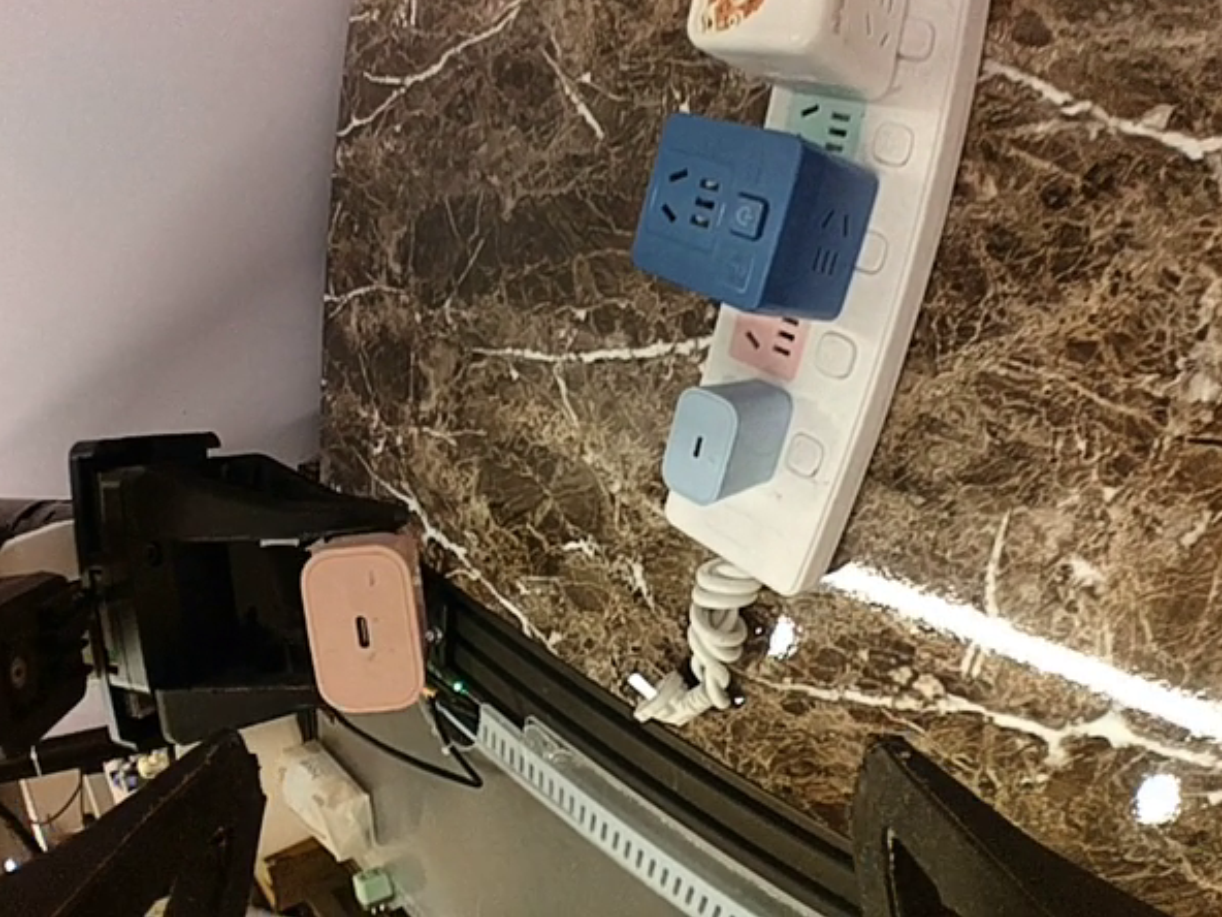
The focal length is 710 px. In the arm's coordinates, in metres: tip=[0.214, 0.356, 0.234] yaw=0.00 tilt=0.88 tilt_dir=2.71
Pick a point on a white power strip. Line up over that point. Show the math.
White power strip: at (779, 527)
Spot straight below the gripper: (982, 510)
Offset right in the image ≈ -0.078 m
Offset up in the image ≈ -0.012 m
Image right, in the arm's axes = (cos(yaw), sin(yaw)) = (cos(0.00), sin(0.00)) = (1.000, 0.000)
Image up, in the arm's axes = (-sin(yaw), cos(yaw)) = (0.000, 1.000)
Move = offset right * image right + offset up * image up = -0.078 * (1.000, 0.000) + (-0.012) * (0.000, 1.000) = (-0.078, -0.012) m
Target = tip + move = (0.214, 0.356) + (-0.078, -0.012) = (0.136, 0.344) m
Length of the move = sqrt((-0.078)^2 + (-0.012)^2) = 0.079 m
Lined up before moving (within 0.02 m)? 0.079 >= 0.02, so no
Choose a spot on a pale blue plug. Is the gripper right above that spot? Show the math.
Pale blue plug: at (729, 428)
Spot straight below the gripper: (982, 510)
Offset right in the image ≈ -0.076 m
Offset up in the image ≈ 0.033 m
Image right, in the arm's axes = (cos(yaw), sin(yaw)) = (cos(0.00), sin(0.00)) = (1.000, 0.000)
Image up, in the arm's axes = (-sin(yaw), cos(yaw)) = (0.000, 1.000)
Move = offset right * image right + offset up * image up = -0.076 * (1.000, 0.000) + 0.033 * (0.000, 1.000) = (-0.076, 0.033) m
Target = tip + move = (0.214, 0.356) + (-0.076, 0.033) = (0.138, 0.389) m
Length of the move = sqrt((-0.076)^2 + 0.033^2) = 0.083 m
Lined up (within 0.02 m)? 0.083 >= 0.02, so no
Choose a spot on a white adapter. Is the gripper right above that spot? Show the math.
White adapter: at (797, 5)
Spot straight below the gripper: (982, 510)
Offset right in the image ≈ -0.033 m
Offset up in the image ≈ 0.170 m
Image right, in the arm's axes = (cos(yaw), sin(yaw)) = (cos(0.00), sin(0.00)) = (1.000, 0.000)
Image up, in the arm's axes = (-sin(yaw), cos(yaw)) = (0.000, 1.000)
Move = offset right * image right + offset up * image up = -0.033 * (1.000, 0.000) + 0.170 * (0.000, 1.000) = (-0.033, 0.170) m
Target = tip + move = (0.214, 0.356) + (-0.033, 0.170) = (0.181, 0.526) m
Length of the move = sqrt((-0.033)^2 + 0.170^2) = 0.173 m
Lined up (within 0.02 m)? 0.173 >= 0.02, so no
